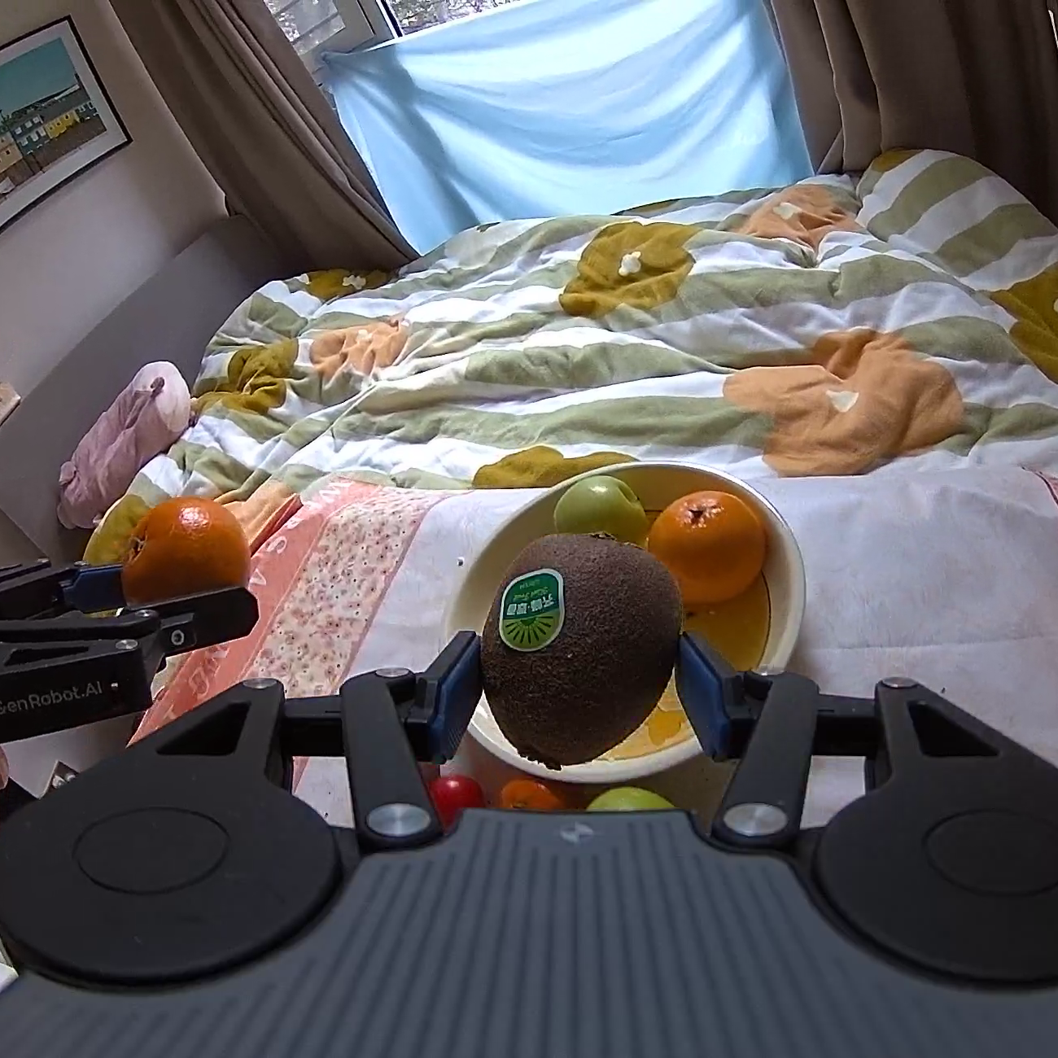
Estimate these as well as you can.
**Drag the mandarin at (x=708, y=538) horizontally toward the nearest side edge of the frame. Which of its sides is at the front, right or left?**
right

**With fake shallow focus locked on the nearest part of the scene, which of the mandarin at (x=708, y=538) or the kiwi would look softer?**
the mandarin

